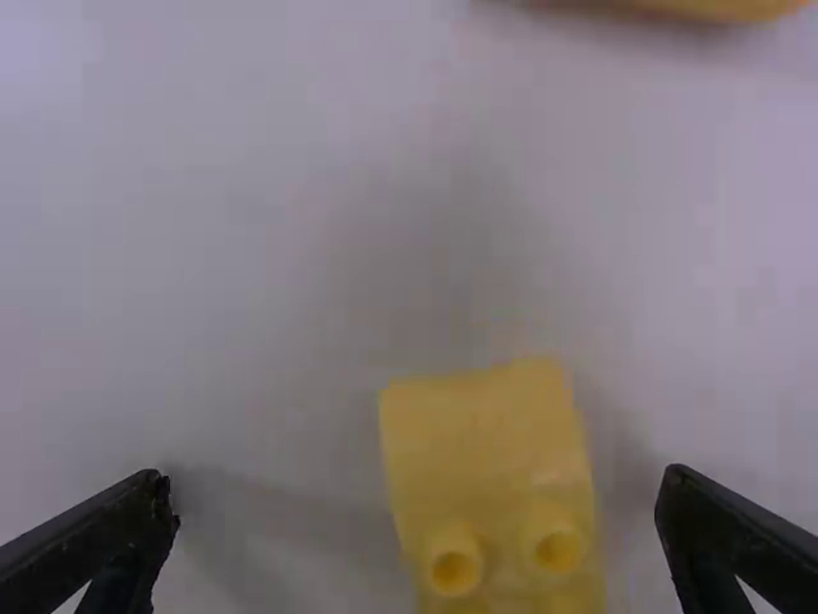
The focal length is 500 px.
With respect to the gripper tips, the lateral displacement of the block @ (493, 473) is 1.2 cm to the right.
